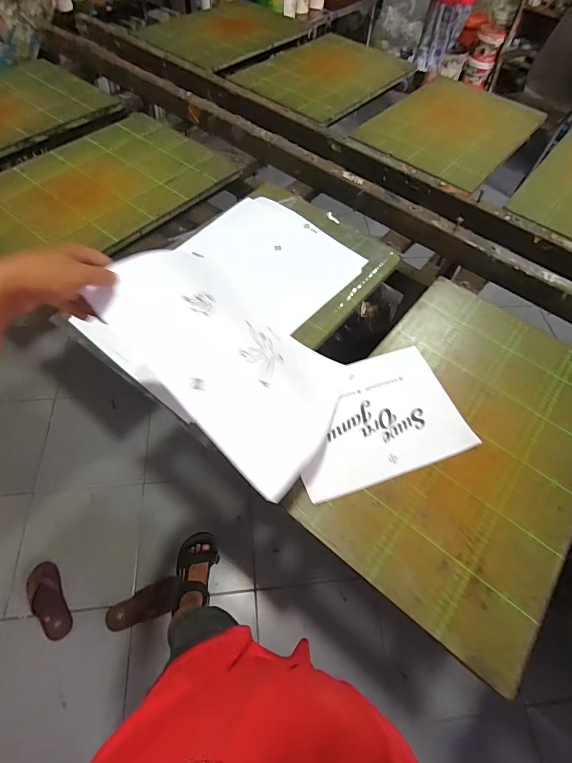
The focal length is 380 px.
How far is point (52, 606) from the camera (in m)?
1.224
